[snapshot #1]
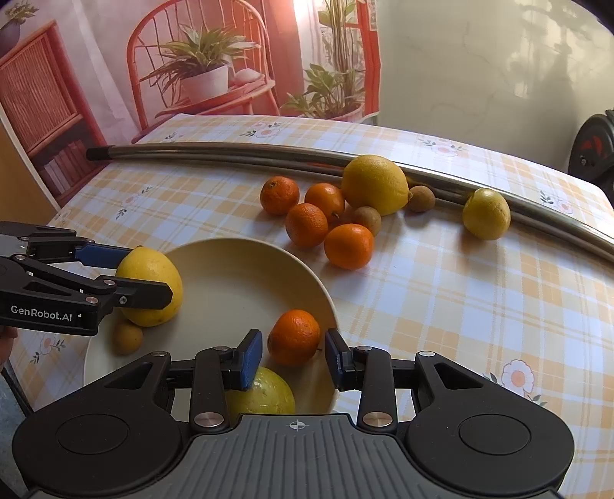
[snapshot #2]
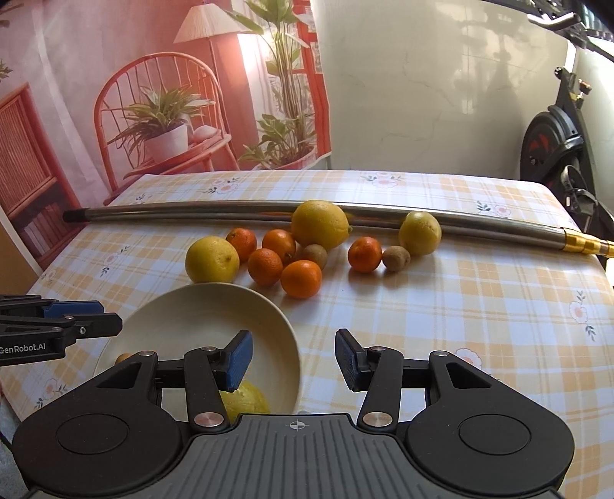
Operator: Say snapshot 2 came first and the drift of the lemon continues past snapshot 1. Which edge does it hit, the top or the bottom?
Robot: The top.
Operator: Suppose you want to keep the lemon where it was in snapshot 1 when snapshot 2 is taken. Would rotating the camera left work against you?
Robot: No.
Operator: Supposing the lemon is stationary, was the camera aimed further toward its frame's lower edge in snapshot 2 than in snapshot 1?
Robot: No.
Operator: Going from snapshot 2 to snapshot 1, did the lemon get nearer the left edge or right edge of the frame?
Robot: Right edge.
